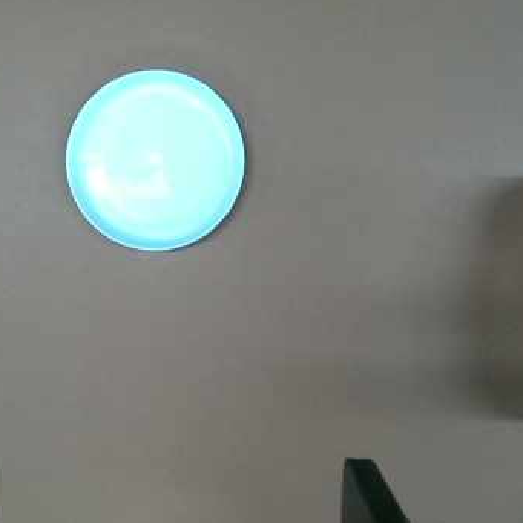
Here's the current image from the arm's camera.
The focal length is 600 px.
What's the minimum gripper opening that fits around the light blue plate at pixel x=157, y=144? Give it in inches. That'd be about 7.3 in.
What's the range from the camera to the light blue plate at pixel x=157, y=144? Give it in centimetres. I'd say 62.5 cm.
